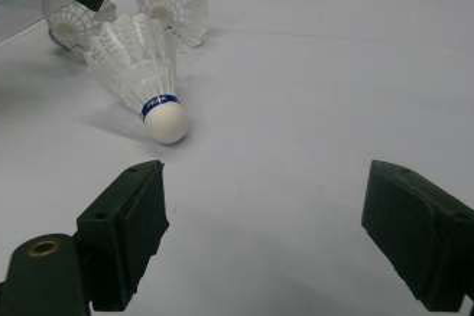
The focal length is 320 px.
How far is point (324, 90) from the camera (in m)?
0.213
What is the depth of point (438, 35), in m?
0.245
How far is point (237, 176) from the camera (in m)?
0.169
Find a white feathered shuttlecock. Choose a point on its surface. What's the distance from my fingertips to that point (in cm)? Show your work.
Where the fingertips would meet: pixel (264, 191), depth: about 11.2 cm
White feathered shuttlecock: pixel (130, 56), depth: about 18.9 cm
Forward = object depth - fingertip depth = 18.9 - 11.2 = 7.7 cm
Right of the fingertips: about -7.4 cm
Down from the fingertips: about -7.7 cm
Distance = sqrt(forward^2 + right^2 + down^2) = sqrt(7.7^2 + (-7.4)^2 + (-7.7)^2) = 13.2 cm
